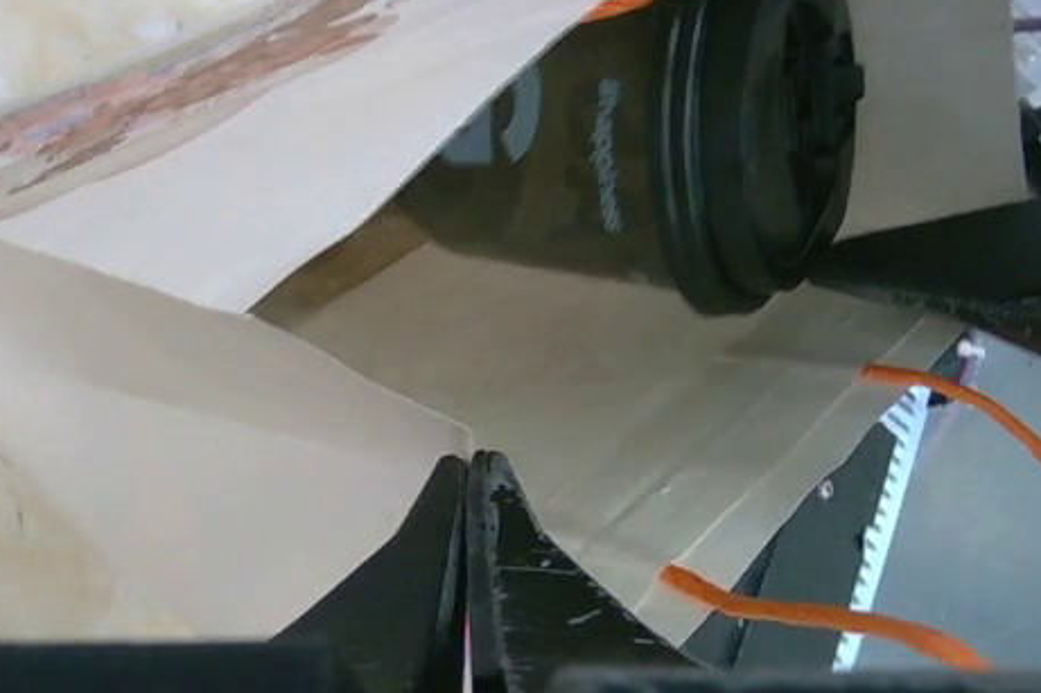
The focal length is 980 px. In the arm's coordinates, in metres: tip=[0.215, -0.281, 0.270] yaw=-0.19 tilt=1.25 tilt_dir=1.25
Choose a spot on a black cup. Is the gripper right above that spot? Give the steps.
Black cup: pixel (649, 168)
Where the gripper would land: (214, 616)
Error right in the image ≈ 0.043 m
Error up in the image ≈ 0.069 m
Image right, in the arm's axes = (cos(yaw), sin(yaw)) = (cos(-0.19), sin(-0.19)) = (0.982, -0.189)
Image up, in the arm's axes = (-sin(yaw), cos(yaw)) = (0.189, 0.982)
Move = error right * image right + error up * image up = 0.043 * (0.982, -0.189) + 0.069 * (0.189, 0.982) = (0.055, 0.060) m
Target = tip + move = (0.215, -0.281) + (0.055, 0.060) = (0.270, -0.221) m
Length of the move = sqrt(0.055^2 + 0.060^2) = 0.081 m
Lined up (within 0.02 m)? 0.081 >= 0.02, so no
